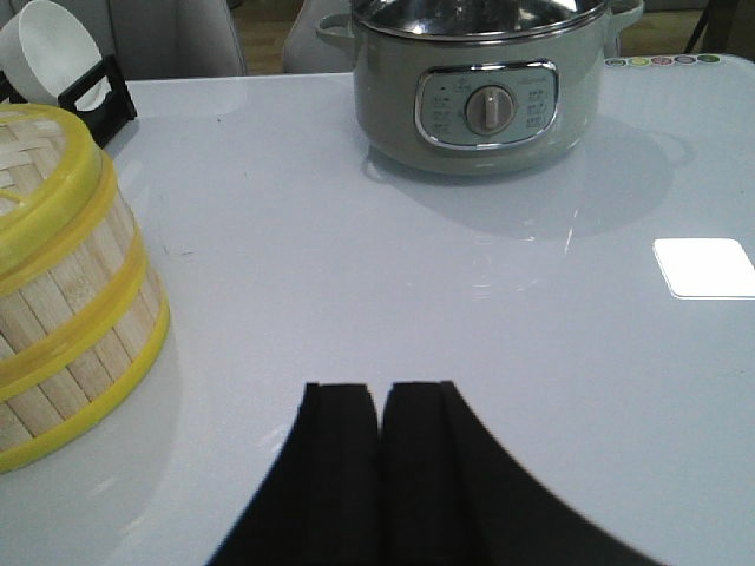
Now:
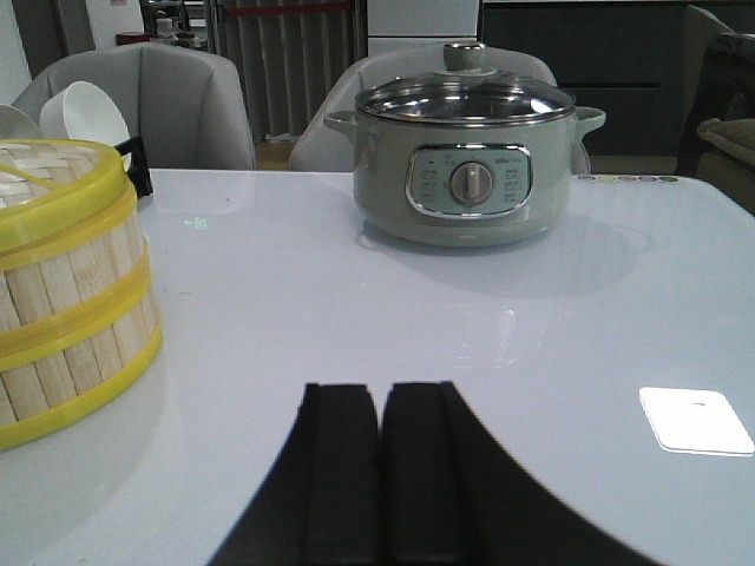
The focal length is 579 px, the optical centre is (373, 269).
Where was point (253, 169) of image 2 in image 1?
[242, 73]
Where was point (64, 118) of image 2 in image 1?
[23, 49]
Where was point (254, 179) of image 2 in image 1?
[244, 89]
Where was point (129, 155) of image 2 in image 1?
[104, 79]
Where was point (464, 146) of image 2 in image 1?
[480, 68]
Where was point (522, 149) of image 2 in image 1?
[546, 65]
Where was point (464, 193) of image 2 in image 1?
[481, 123]
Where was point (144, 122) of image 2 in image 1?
[116, 20]
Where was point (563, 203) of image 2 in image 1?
[592, 114]
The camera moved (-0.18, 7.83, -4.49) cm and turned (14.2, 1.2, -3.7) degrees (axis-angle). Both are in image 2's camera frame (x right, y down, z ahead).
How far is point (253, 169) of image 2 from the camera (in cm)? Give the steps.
Same point in image 1: (242, 73)
Lens distortion: small
Without the rotation = (242, 73) rotated by (-14.2, -1.2, 3.7) degrees = (244, 215)
Parallax in y = 215 - 169 = 46 px
Pixels from centre = 215 - 269 = -54 px
Depth = (focal length * move down - pixels from centre * move ahead) / parallax = (579 * 7.83 - (-54) * (-4.49)) / 46 = (4533.57 - 242.46) / 46 = 4291.11 / 46 = 93.3 cm
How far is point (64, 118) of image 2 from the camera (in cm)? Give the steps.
Same point in image 1: (23, 49)
Lens distortion: small
Without the rotation = (23, 49) rotated by (-14.2, -1.2, 3.7) degrees = (39, 179)
Parallax in y = 179 - 118 = 61 px
Pixels from centre = 179 - 269 = -90 px
Depth = (focal length * move down - pixels from centre * move ahead) / parallax = (579 * 7.83 - (-90) * (-4.49)) / 61 = (4533.57 - 404.1) / 61 = 4129.47 / 61 = 67.7 cm
